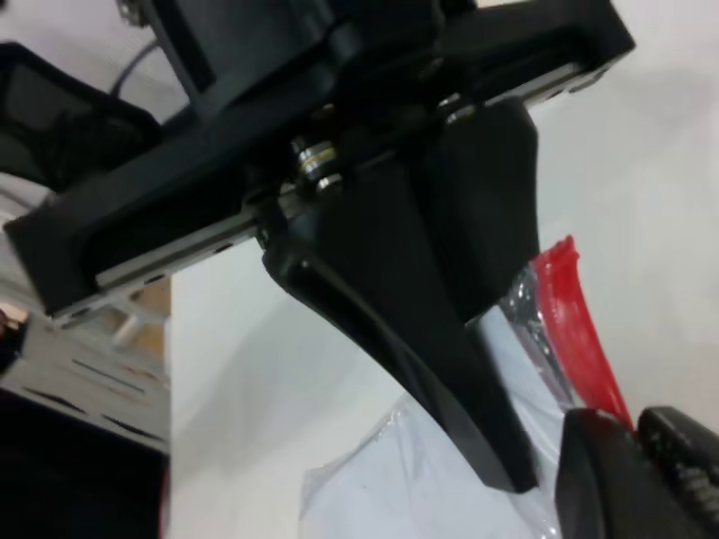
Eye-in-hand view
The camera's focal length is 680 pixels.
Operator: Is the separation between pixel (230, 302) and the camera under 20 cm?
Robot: no
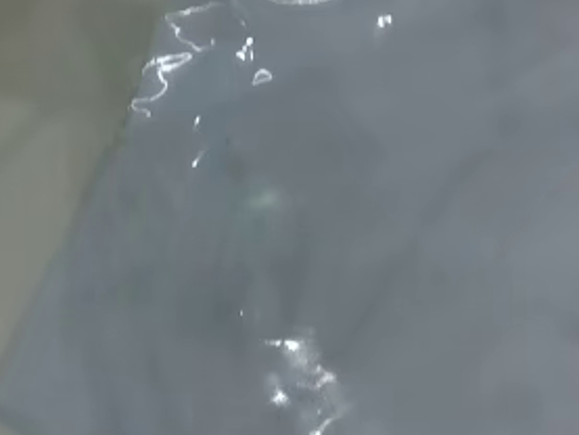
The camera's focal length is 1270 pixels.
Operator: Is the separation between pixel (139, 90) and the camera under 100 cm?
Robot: yes
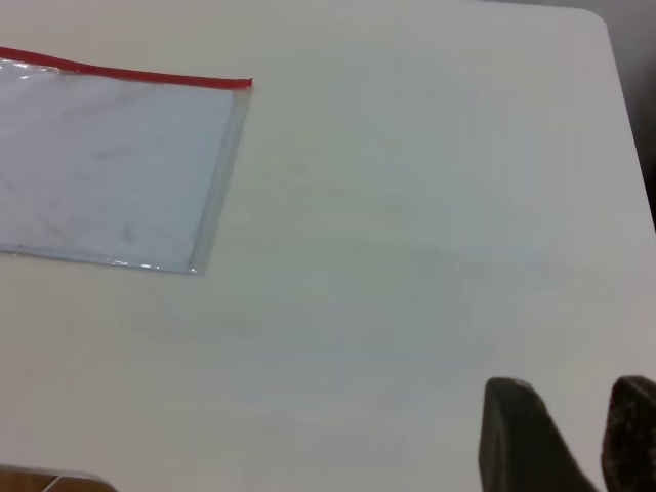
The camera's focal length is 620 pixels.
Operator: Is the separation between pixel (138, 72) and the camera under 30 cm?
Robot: no
